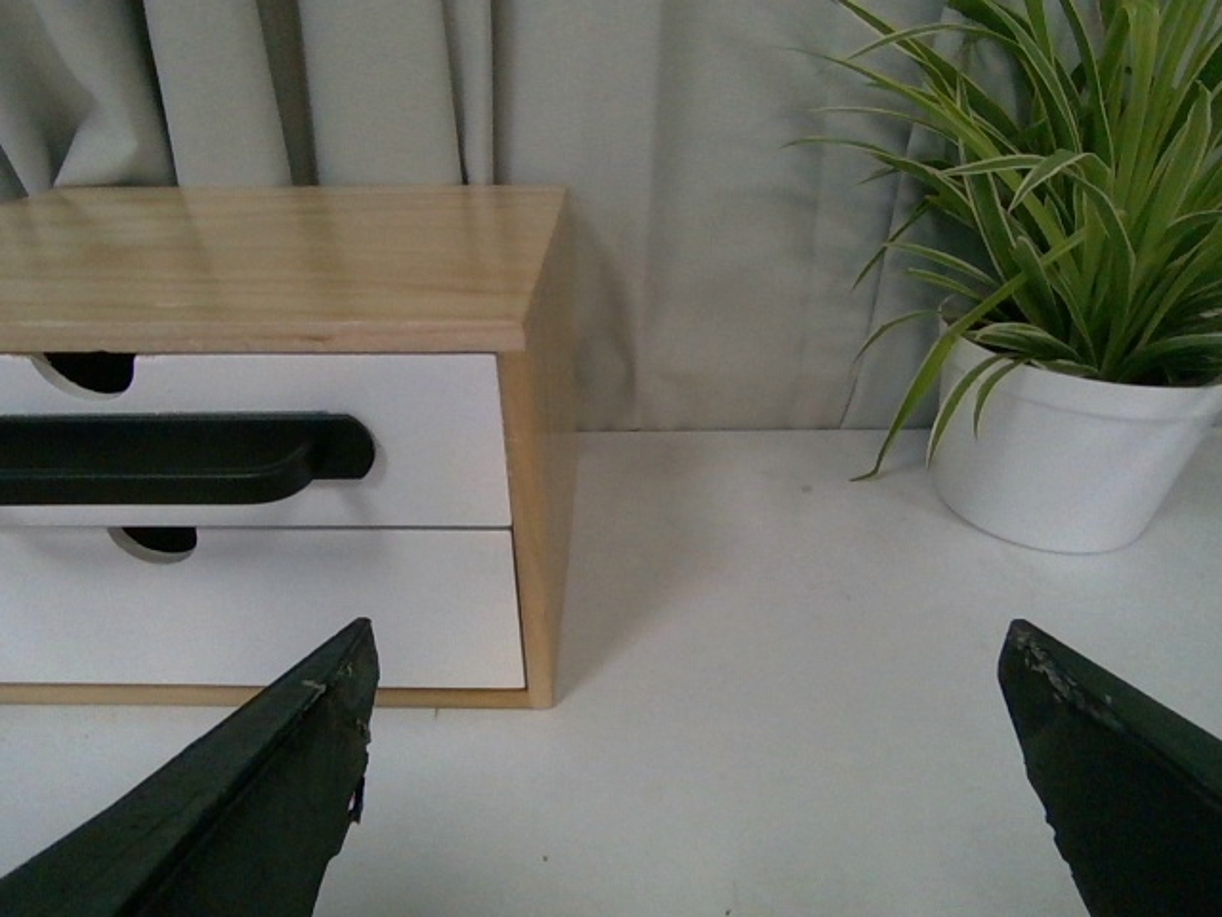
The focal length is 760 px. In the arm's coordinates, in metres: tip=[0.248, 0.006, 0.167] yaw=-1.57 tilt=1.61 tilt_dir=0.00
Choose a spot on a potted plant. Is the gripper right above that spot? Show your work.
Potted plant: at (1075, 176)
Where the gripper would land: below the picture
Error right in the picture ≈ 0.192 m
Error up in the picture ≈ 0.269 m
Picture right, in the arm's axes = (cos(yaw), sin(yaw)) = (cos(-1.57), sin(-1.57)) = (0.001, -1.000)
Picture up, in the arm's axes = (-sin(yaw), cos(yaw)) = (1.000, 0.001)
Move = error right × picture right + error up × picture up = 0.192 × (0.001, -1.000) + 0.269 × (1.000, 0.001) = (0.269, -0.192) m
Goal = tip + move = (0.248, 0.006) + (0.269, -0.192) = (0.517, -0.186) m
Distance to move = √(0.269² + (-0.192)²) = 0.330 m
Lined up (within 0.02 m)? 0.330 ≥ 0.02, so no
